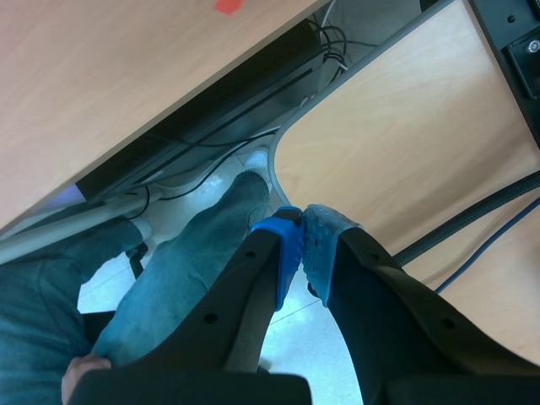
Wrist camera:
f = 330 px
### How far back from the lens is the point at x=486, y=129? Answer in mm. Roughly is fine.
roughly 322 millimeters

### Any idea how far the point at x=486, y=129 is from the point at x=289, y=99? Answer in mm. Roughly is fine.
roughly 493 millimeters

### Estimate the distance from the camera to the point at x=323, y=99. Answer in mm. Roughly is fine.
roughly 332 millimeters

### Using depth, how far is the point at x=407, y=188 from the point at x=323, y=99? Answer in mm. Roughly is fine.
roughly 126 millimeters

